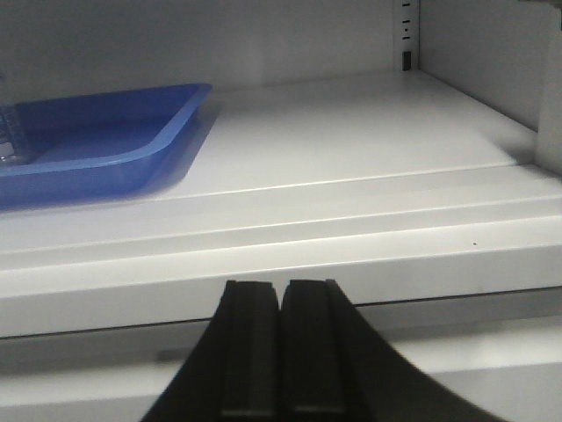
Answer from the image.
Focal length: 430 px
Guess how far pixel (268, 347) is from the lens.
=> Approximately 8.5 centimeters.
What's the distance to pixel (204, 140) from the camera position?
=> Approximately 37.7 centimeters.
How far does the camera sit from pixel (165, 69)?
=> Approximately 59.1 centimeters.
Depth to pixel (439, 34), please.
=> Approximately 49.1 centimeters.
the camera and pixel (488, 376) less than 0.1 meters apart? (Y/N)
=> N.
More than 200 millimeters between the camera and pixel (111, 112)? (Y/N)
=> Y.
